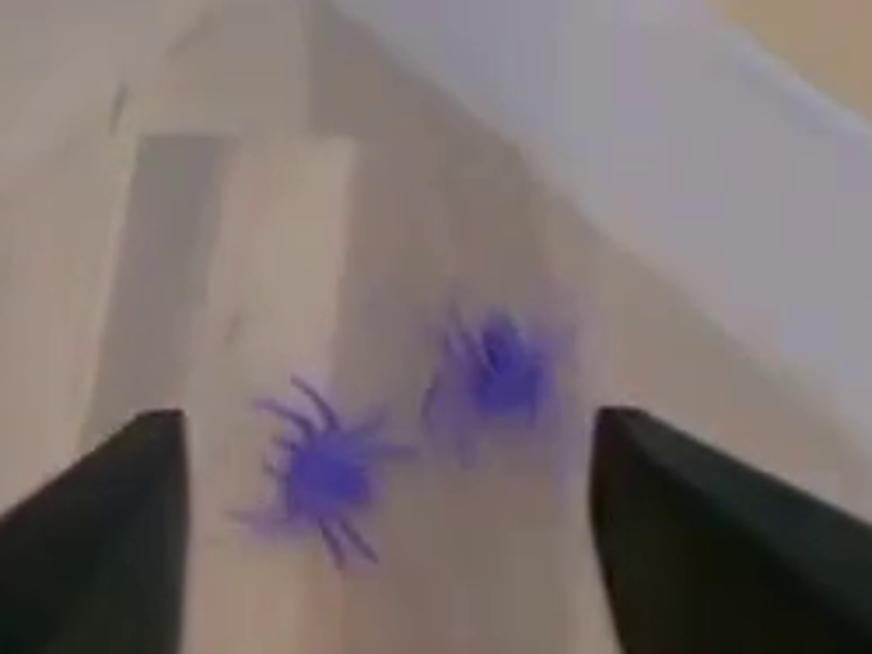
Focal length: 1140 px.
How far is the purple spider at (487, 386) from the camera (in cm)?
19.0
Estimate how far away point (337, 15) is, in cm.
22.6
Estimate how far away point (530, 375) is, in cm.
19.2
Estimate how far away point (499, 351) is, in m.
0.195
